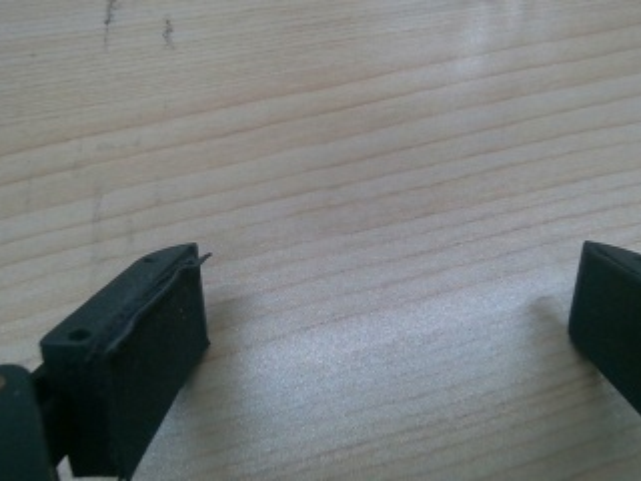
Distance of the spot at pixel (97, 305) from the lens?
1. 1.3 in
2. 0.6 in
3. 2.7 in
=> 3. 2.7 in
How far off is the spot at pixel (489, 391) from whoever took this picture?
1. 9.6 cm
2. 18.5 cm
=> 1. 9.6 cm
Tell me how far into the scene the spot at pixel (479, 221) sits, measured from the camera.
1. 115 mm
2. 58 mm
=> 1. 115 mm
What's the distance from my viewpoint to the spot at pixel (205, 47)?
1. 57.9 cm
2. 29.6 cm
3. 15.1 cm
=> 3. 15.1 cm
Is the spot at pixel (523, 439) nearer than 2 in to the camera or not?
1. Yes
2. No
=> 2. No
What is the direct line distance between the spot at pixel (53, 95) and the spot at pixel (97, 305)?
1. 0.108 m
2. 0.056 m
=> 1. 0.108 m
